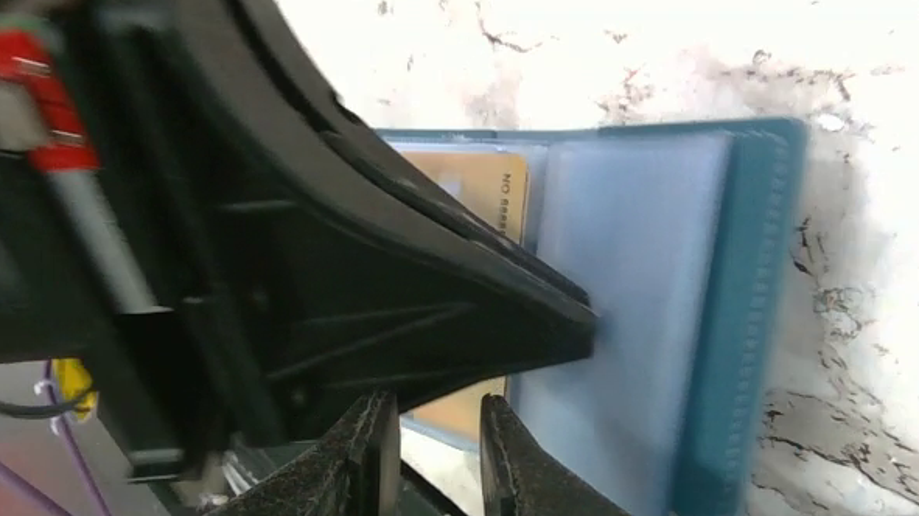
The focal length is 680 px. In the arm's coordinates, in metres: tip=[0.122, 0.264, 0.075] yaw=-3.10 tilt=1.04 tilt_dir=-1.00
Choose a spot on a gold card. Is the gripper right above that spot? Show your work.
Gold card: pixel (482, 177)
Where the gripper would land: (586, 380)
Offset right in the picture ≈ -0.027 m
Offset up in the picture ≈ 0.060 m
Picture right, in the arm's axes = (cos(yaw), sin(yaw)) = (cos(-3.10), sin(-3.10)) = (-0.999, -0.042)
Picture up, in the arm's axes = (-sin(yaw), cos(yaw)) = (0.042, -0.999)
Move = offset right × picture right + offset up × picture up = -0.027 × (-0.999, -0.042) + 0.060 × (0.042, -0.999) = (0.029, -0.059) m
Goal = tip + move = (0.122, 0.264) + (0.029, -0.059) = (0.151, 0.205) m
Distance to move = √(0.029² + (-0.059)²) = 0.066 m
Lined up (within 0.02 m)? 0.066 ≥ 0.02, so no
